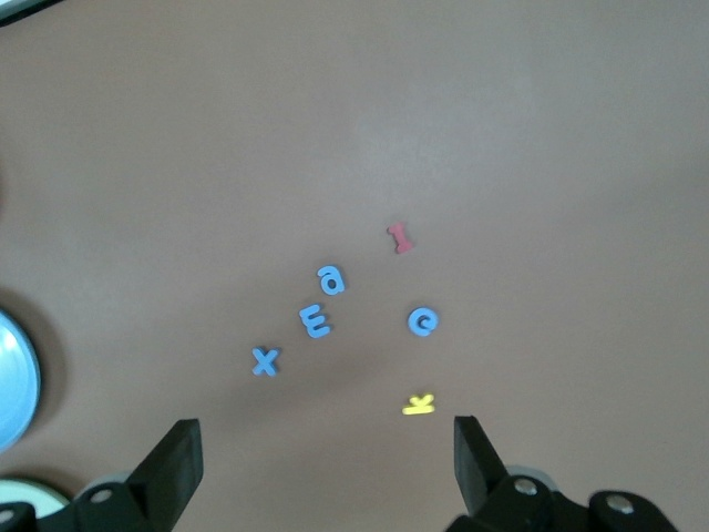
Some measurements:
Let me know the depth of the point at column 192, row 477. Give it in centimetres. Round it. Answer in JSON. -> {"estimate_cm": 14}
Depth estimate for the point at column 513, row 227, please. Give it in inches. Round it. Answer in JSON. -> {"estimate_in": 19}
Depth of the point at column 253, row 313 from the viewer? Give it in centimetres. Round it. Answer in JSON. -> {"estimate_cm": 50}
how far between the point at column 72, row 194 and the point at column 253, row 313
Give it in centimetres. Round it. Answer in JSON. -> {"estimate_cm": 24}
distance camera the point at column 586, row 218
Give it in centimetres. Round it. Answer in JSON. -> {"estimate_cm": 48}
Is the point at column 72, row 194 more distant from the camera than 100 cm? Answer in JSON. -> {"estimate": false}
